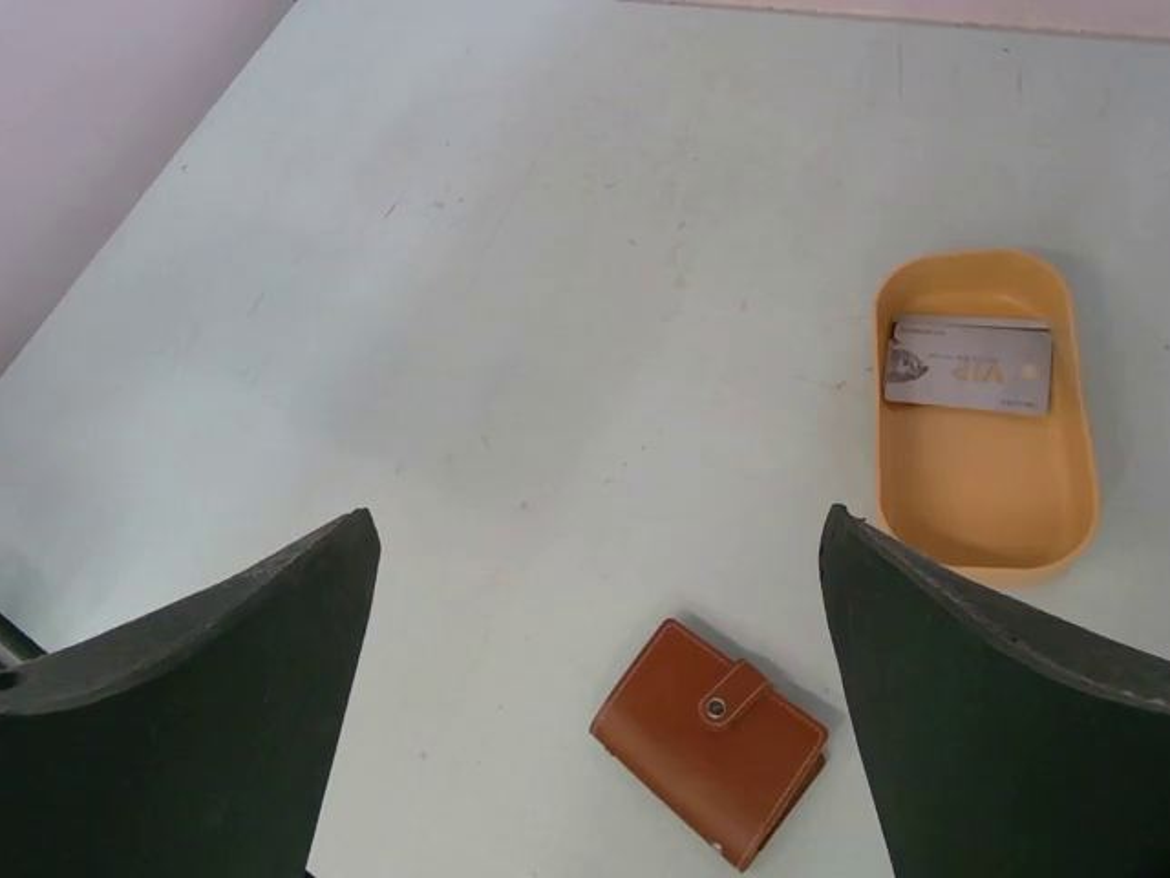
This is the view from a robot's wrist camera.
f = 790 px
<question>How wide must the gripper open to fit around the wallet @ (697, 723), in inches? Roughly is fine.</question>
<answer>Looks like 4 in.</answer>
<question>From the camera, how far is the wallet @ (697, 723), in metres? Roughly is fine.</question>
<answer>0.41 m from the camera.</answer>
